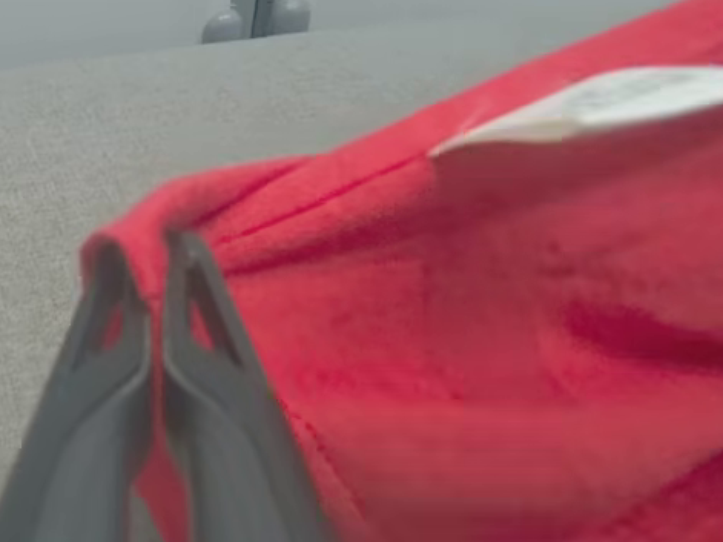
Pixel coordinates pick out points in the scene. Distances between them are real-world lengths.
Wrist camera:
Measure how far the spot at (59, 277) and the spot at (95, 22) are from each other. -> 45.6 cm.
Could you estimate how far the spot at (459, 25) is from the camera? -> 45.6 cm.
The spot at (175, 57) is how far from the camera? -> 37.5 cm.
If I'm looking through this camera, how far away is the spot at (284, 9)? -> 73.0 cm.
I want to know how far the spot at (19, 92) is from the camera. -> 32.6 cm.
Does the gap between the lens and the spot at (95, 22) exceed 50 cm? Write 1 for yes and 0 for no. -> 1
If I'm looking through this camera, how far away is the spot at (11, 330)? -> 21.9 cm.
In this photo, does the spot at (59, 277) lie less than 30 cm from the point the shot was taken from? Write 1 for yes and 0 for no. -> 1
